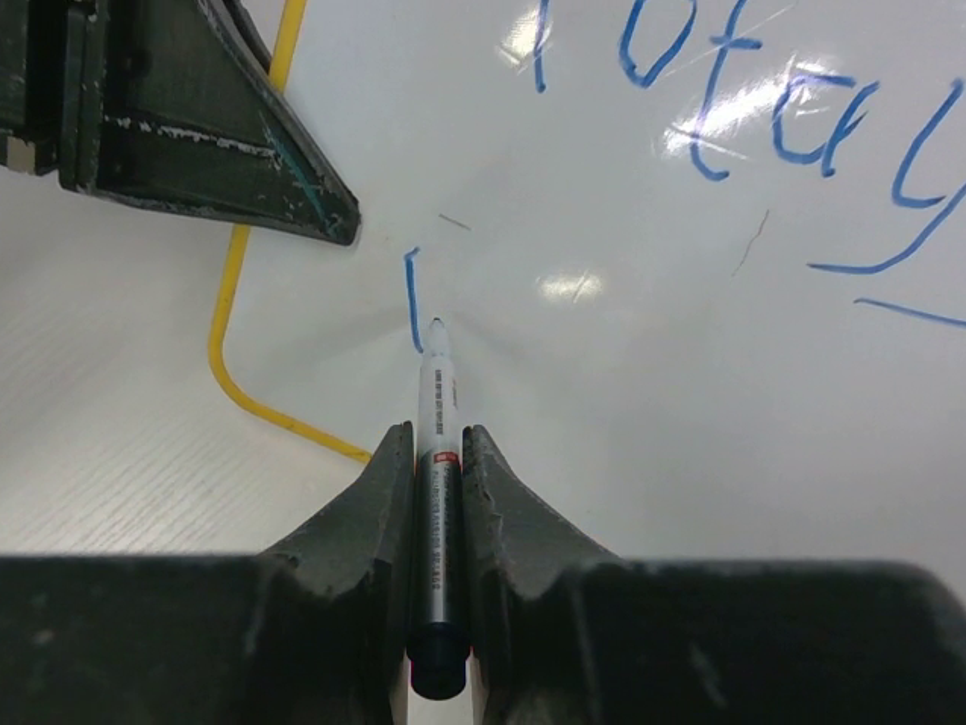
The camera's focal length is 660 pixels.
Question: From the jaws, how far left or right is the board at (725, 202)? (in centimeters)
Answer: It comes to 8.4 cm to the right.

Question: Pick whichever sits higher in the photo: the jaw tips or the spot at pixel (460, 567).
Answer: In the photo, the jaw tips appear higher than the spot at pixel (460, 567).

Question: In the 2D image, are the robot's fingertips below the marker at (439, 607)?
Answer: No.

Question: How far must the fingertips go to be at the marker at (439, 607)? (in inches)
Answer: Looks like 2.2 in.

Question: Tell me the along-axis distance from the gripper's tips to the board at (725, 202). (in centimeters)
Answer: Roughly 7.7 cm ahead of the tips.

